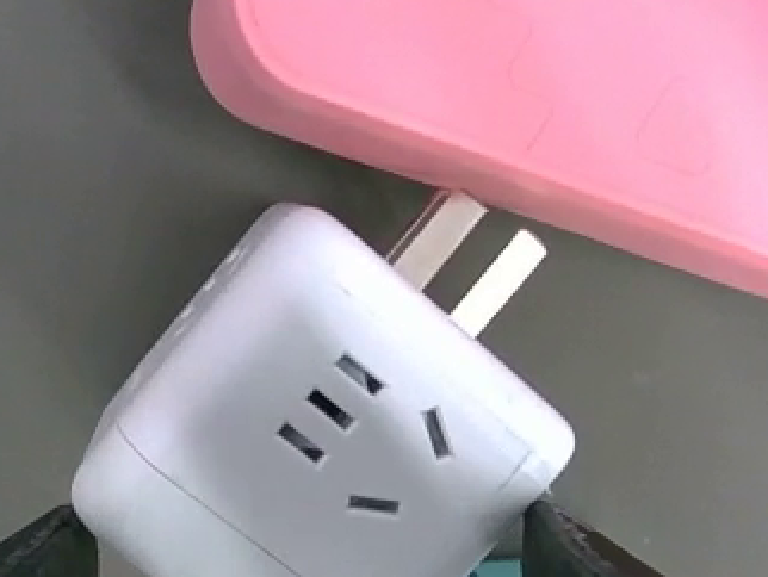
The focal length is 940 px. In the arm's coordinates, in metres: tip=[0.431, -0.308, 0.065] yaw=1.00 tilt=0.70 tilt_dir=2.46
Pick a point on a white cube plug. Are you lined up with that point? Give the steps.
White cube plug: at (325, 468)
Where the gripper would land, going straight down: (306, 528)
Offset right in the picture ≈ 0.001 m
Offset up in the picture ≈ 0.013 m
Picture right, in the arm's axes = (cos(yaw), sin(yaw)) = (cos(1.00), sin(1.00)) = (0.540, 0.841)
Picture up, in the arm's axes = (-sin(yaw), cos(yaw)) = (-0.841, 0.540)
Move = offset right × picture right + offset up × picture up = 0.001 × (0.540, 0.841) + 0.013 × (-0.841, 0.540) = (-0.010, 0.008) m
Target = tip + move = (0.431, -0.308) + (-0.010, 0.008) = (0.421, -0.300) m
Distance to move = √((-0.010)² + 0.008²) = 0.013 m
Lined up (within 0.02 m)? 0.013 < 0.02, so yes
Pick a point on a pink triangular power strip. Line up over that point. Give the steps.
Pink triangular power strip: at (599, 51)
Where the gripper would land, going straight down: (306, 528)
Offset right in the picture ≈ 0.044 m
Offset up in the picture ≈ 0.072 m
Picture right, in the arm's axes = (cos(yaw), sin(yaw)) = (cos(1.00), sin(1.00)) = (0.540, 0.841)
Picture up, in the arm's axes = (-sin(yaw), cos(yaw)) = (-0.841, 0.540)
Move = offset right × picture right + offset up × picture up = 0.044 × (0.540, 0.841) + 0.072 × (-0.841, 0.540) = (-0.037, 0.076) m
Target = tip + move = (0.431, -0.308) + (-0.037, 0.076) = (0.394, -0.232) m
Distance to move = √((-0.037)² + 0.076²) = 0.085 m
Lined up to begin with (within 0.02 m)? 0.085 ≥ 0.02, so no
